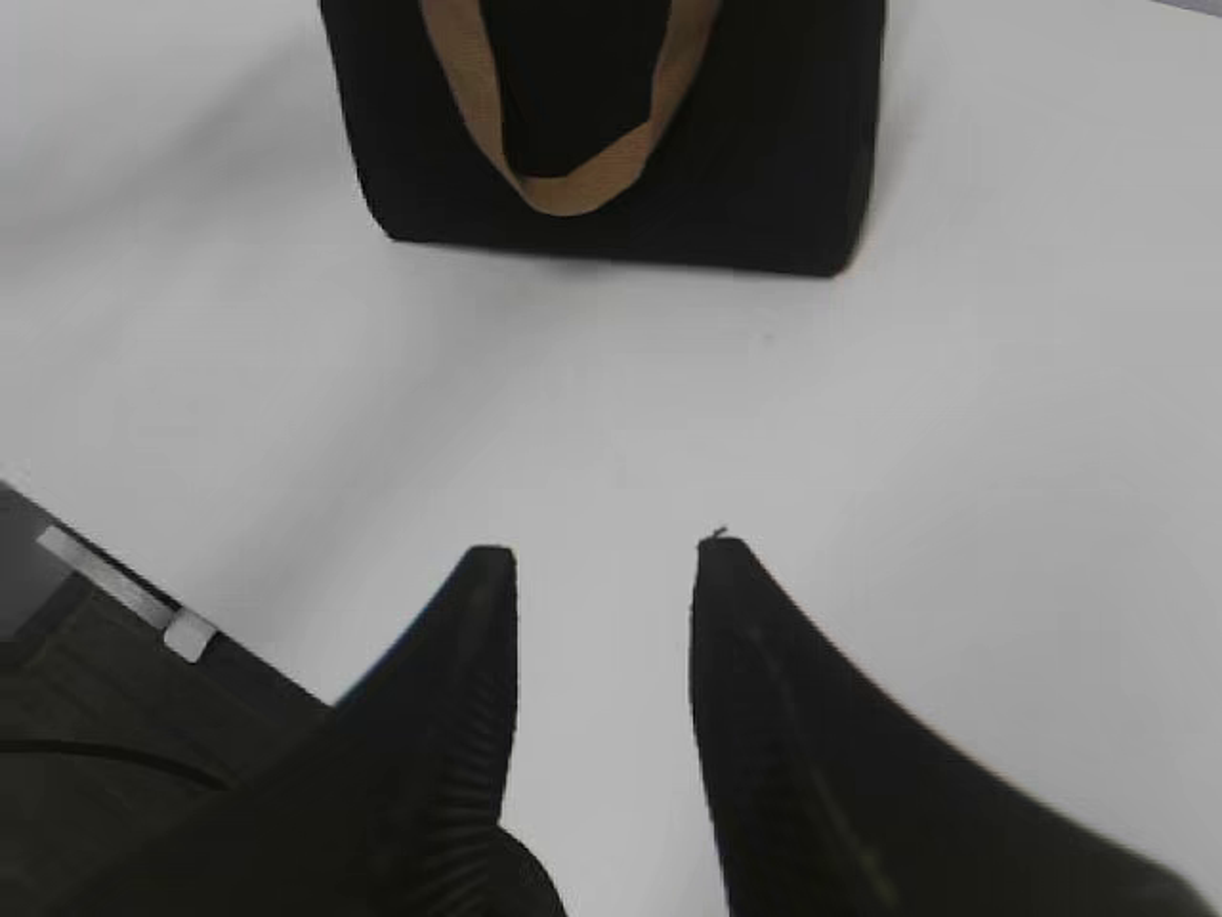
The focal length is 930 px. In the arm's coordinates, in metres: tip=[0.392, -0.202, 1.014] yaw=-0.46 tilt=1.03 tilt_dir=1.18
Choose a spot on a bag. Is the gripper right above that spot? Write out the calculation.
Bag: at (764, 136)
Spot straight below the gripper: (670, 896)
Offset right in the image ≈ 0.057 m
Offset up in the image ≈ 0.282 m
Image right, in the arm's axes = (cos(yaw), sin(yaw)) = (cos(-0.46), sin(-0.46)) = (0.896, -0.444)
Image up, in the arm's axes = (-sin(yaw), cos(yaw)) = (0.444, 0.896)
Move = offset right × image right + offset up × image up = 0.057 × (0.896, -0.444) + 0.282 × (0.444, 0.896) = (0.176, 0.227) m
New position = tip + move = (0.392, -0.202) + (0.176, 0.227) = (0.568, 0.025) m
Length of the move = √(0.176² + 0.227²) = 0.287 m
Lined up (within 0.02 m)? 0.287 ≥ 0.02, so no
